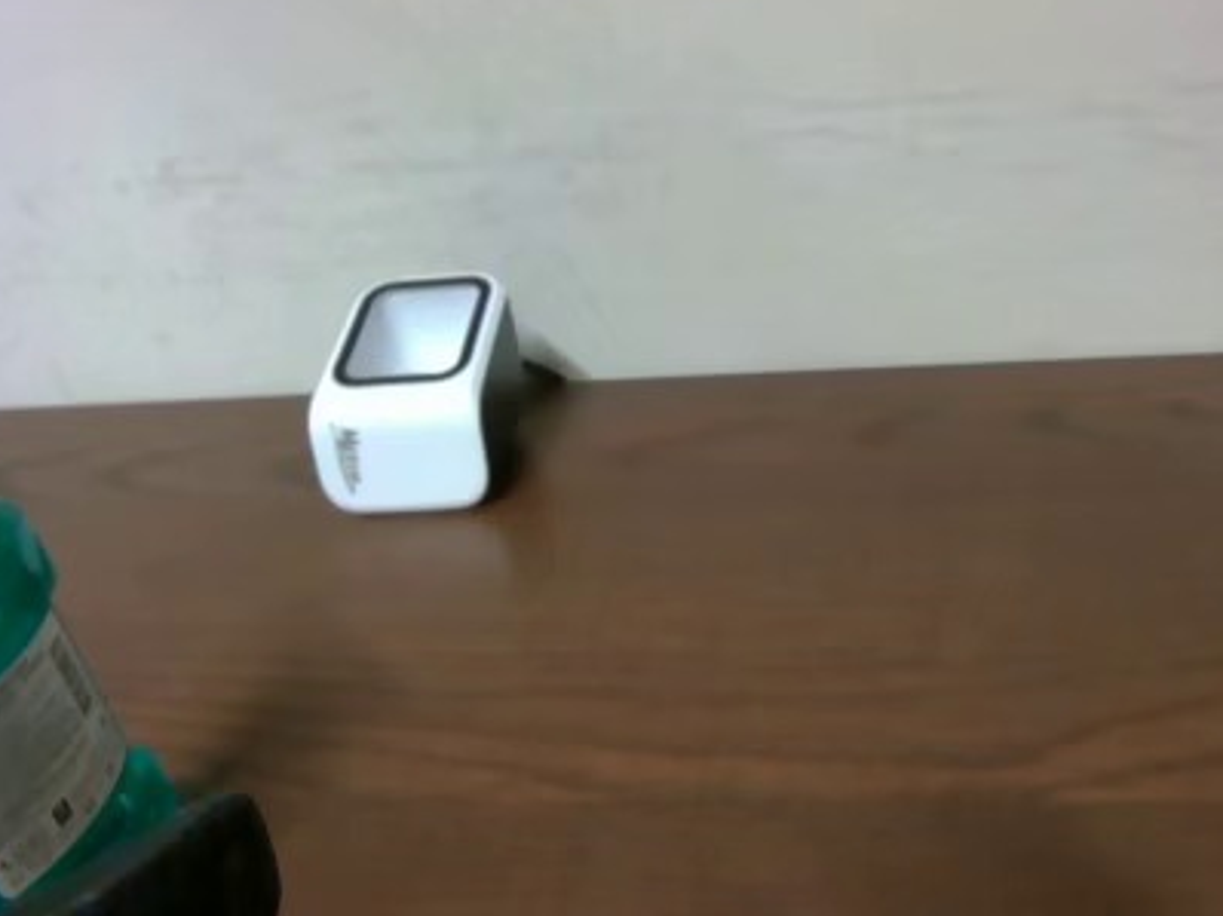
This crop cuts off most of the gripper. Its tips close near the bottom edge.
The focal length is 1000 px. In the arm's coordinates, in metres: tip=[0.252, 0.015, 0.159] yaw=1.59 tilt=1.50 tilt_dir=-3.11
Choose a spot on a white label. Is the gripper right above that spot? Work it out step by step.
White label: at (16, 767)
Going straight down, the gripper lands: below the image
Gap right in the image ≈ -0.206 m
Gap up in the image ≈ 0.127 m
Image right, in the arm's axes = (cos(yaw), sin(yaw)) = (cos(1.59), sin(1.59)) = (-0.019, 1.000)
Image up, in the arm's axes = (-sin(yaw), cos(yaw)) = (-1.000, -0.019)
Move = gap right · image right + gap up · image up = -0.206 · (-0.019, 1.000) + 0.127 · (-1.000, -0.019) = (-0.123, -0.208) m
New position = tip + move = (0.252, 0.015) + (-0.123, -0.208) = (0.129, -0.193) m
Length of the move = √((-0.123)² + (-0.208)²) = 0.242 m
Lined up (within 0.02 m)? 0.242 ≥ 0.02, so no
